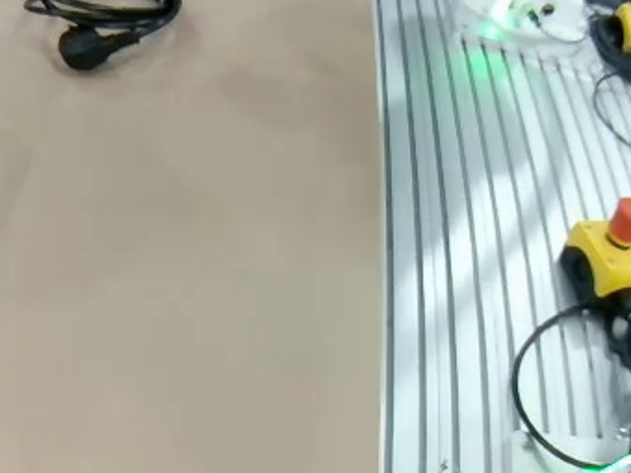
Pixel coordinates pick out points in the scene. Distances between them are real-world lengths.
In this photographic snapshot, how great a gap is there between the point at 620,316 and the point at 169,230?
471mm

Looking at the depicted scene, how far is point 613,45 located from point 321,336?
819mm

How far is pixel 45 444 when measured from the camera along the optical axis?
34.6cm

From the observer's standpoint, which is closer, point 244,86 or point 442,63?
point 244,86

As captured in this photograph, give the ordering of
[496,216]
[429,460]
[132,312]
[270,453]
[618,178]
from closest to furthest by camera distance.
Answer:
[270,453] < [132,312] < [429,460] < [496,216] < [618,178]

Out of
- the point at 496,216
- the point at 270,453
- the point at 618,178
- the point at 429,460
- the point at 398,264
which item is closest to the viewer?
the point at 270,453

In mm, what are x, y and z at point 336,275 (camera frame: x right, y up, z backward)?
(15, -26, -454)

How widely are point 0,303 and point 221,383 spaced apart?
0.153 m

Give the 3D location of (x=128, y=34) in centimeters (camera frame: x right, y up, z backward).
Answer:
(-15.1, 17.3, -53.4)

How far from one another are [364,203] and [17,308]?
0.257 metres

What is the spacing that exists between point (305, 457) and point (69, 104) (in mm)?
337

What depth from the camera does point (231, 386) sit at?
391mm

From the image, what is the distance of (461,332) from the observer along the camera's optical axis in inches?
24.51

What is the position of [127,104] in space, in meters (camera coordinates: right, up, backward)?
(-0.149, 0.109, -0.524)

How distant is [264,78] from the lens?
0.569m

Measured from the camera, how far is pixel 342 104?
0.563 m

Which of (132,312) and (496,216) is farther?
(496,216)

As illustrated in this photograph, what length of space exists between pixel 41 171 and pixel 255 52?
0.733 ft

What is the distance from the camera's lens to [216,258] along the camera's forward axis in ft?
1.462

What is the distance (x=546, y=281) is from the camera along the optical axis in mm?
681

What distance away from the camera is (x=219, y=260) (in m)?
0.445

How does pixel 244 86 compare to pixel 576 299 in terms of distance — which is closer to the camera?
pixel 244 86

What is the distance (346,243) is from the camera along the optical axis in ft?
1.548
